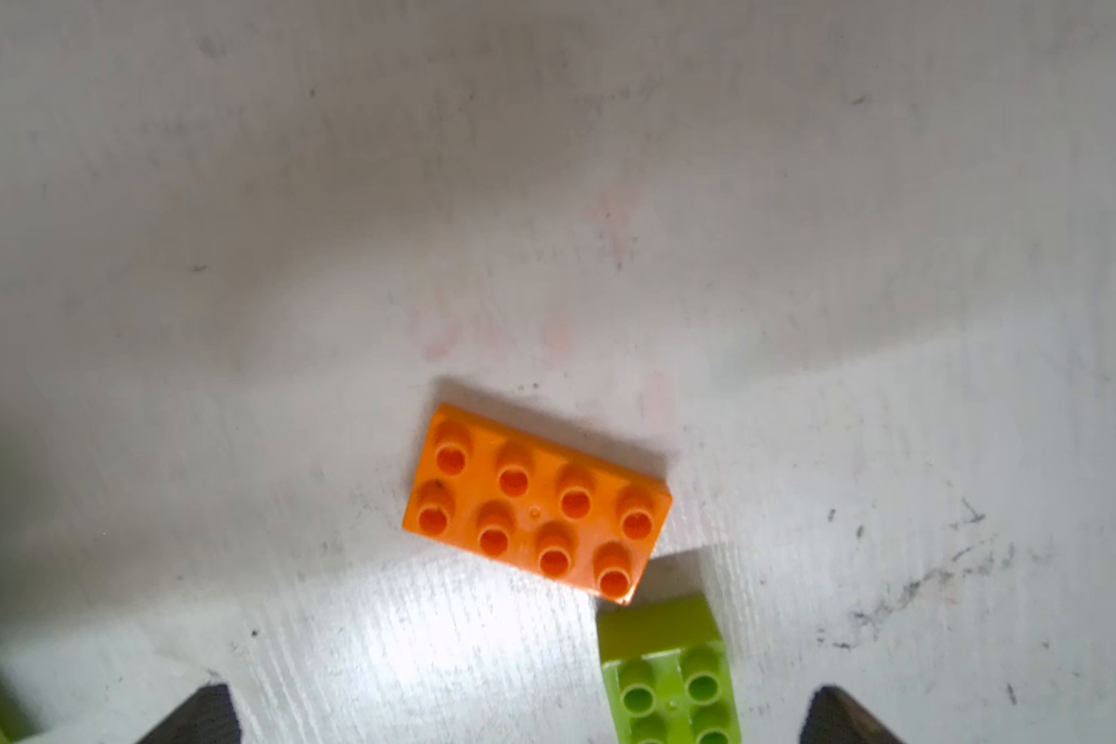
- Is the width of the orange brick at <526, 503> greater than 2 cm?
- yep
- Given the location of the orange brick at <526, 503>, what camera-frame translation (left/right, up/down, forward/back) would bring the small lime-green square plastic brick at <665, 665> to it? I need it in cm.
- left by 3.7 cm, up by 4.0 cm, back by 0.0 cm
